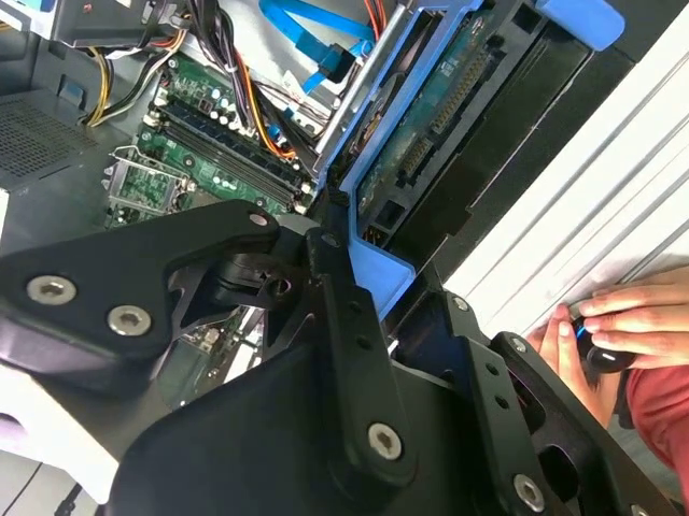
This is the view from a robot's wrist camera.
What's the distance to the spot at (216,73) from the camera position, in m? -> 0.360 metres
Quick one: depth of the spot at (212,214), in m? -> 0.101 metres
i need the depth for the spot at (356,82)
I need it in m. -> 0.229 metres
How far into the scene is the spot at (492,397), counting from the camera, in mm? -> 83 millimetres
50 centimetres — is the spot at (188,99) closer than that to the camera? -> Yes
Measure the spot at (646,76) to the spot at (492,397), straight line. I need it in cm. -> 38.2 centimetres
